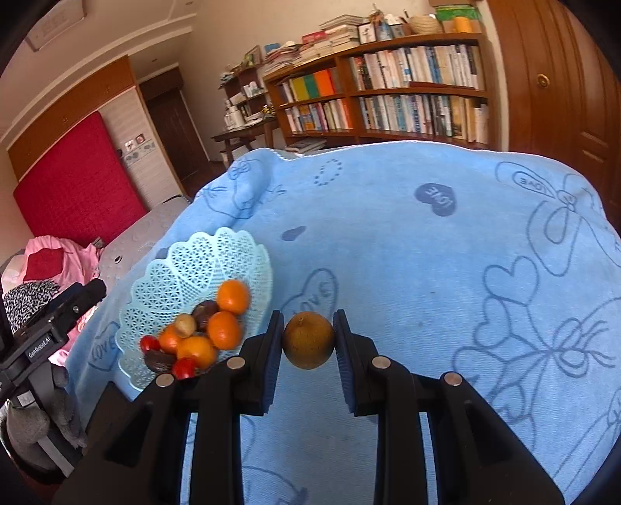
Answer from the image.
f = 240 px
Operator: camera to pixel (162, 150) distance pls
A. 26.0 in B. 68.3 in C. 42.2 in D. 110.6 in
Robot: D
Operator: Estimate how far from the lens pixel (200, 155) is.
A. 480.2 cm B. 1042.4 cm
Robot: A
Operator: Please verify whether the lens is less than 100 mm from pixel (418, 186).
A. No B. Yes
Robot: A
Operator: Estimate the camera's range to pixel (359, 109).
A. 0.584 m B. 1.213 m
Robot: B
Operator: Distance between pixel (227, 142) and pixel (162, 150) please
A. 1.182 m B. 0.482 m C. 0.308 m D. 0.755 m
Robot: A
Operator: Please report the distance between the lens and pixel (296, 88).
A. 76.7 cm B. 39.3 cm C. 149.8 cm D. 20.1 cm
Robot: C
